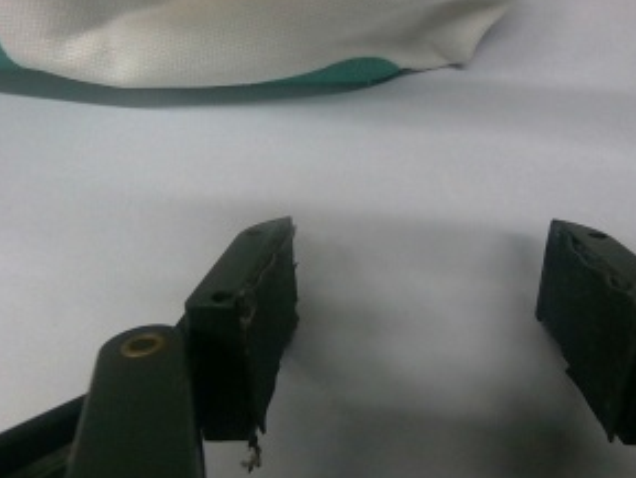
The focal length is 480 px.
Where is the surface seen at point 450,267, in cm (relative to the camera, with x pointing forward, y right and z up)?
(13.5, 3.8, -0.8)

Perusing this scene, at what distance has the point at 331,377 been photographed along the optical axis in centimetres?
12.4

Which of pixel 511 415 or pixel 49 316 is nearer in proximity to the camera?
pixel 511 415

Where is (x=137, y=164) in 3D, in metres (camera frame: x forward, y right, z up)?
(0.158, -0.056, 0.024)

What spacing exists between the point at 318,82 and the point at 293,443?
0.113 meters

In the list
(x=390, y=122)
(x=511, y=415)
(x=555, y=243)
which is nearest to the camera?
(x=555, y=243)

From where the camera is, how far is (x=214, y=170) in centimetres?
15.5

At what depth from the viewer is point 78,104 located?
17.1cm

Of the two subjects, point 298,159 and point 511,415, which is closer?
point 511,415

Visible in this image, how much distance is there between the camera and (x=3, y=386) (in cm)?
12.8

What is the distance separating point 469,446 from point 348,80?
11.8cm

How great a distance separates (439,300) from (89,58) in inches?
4.90

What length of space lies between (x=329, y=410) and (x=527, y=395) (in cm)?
5.1

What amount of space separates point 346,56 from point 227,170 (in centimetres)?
5.2

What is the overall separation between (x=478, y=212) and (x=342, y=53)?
0.065 meters

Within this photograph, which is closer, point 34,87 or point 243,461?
point 243,461

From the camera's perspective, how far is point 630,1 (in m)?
0.178

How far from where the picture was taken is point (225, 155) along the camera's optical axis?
0.157m

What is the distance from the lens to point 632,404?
0.224ft

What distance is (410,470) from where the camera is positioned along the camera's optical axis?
11.3 cm

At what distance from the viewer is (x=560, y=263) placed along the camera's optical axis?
0.090 meters

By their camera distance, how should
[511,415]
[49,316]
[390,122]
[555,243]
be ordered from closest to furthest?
1. [555,243]
2. [511,415]
3. [49,316]
4. [390,122]

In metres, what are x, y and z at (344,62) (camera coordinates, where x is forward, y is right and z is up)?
(0.153, 0.009, 0.057)
